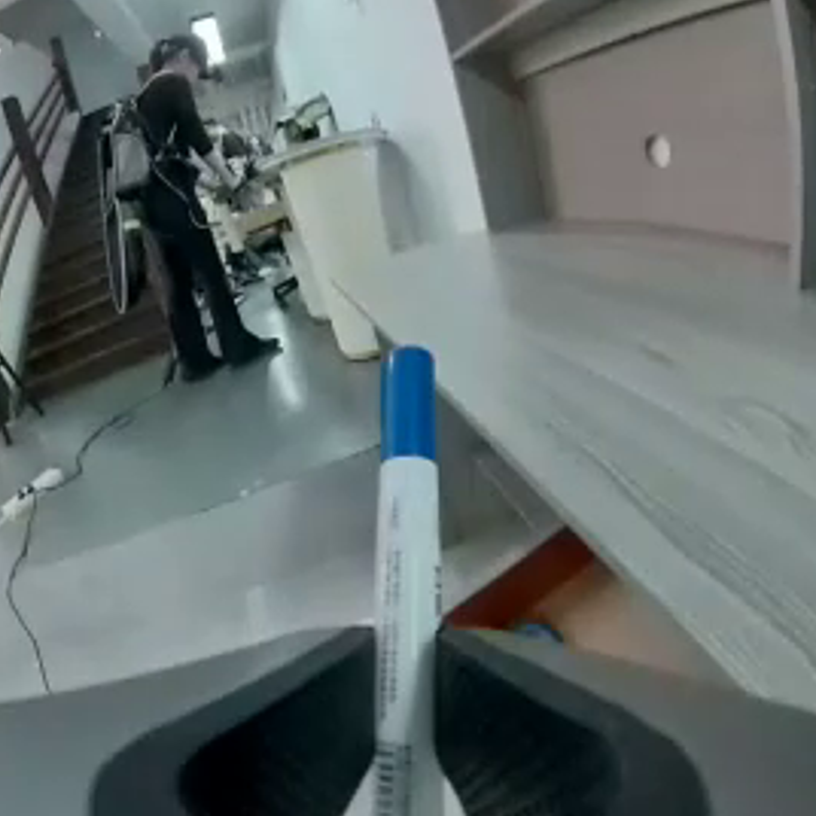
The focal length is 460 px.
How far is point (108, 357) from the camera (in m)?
2.135
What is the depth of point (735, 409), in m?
0.177
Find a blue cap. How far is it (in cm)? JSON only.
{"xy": [409, 369], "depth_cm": 12.3}
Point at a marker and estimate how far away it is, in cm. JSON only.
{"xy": [400, 656], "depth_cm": 9.9}
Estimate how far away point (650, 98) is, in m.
0.419
